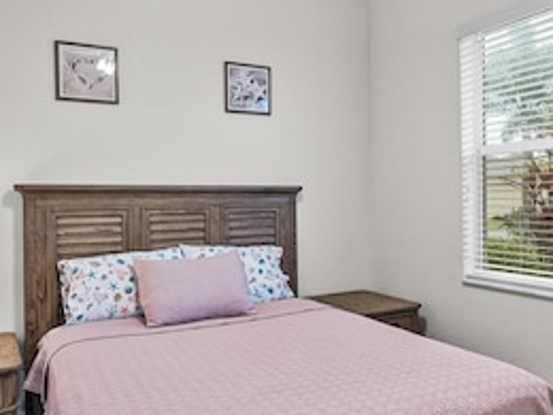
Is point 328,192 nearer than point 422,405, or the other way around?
point 422,405

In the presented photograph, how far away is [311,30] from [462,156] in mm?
1345

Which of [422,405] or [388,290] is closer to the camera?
[422,405]

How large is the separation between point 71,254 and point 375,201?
1.96m

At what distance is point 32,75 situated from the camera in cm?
305

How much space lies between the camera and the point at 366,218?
13.0 ft

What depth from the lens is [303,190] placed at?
12.2ft

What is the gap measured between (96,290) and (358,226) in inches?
70.4

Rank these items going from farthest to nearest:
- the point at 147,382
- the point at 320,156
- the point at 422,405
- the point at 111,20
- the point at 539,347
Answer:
the point at 320,156
the point at 111,20
the point at 539,347
the point at 147,382
the point at 422,405

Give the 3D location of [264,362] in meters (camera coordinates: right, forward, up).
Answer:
(-0.03, 2.05, -0.54)

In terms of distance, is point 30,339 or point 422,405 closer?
point 422,405

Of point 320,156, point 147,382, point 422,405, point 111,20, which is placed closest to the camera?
point 422,405

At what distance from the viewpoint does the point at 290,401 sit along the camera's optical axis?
5.49 feet

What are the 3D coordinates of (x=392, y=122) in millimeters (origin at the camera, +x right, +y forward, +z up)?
(789, 3742, 569)

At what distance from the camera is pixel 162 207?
328cm

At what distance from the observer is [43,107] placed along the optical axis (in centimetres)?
307

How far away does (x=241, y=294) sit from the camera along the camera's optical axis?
9.44 feet

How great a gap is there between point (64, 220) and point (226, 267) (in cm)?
86

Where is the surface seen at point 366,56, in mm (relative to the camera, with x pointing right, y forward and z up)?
(657, 3971, 1066)

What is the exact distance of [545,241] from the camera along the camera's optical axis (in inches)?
108

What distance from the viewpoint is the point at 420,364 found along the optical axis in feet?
6.30

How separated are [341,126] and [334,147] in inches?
6.2

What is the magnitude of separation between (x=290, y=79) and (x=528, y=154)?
5.17ft
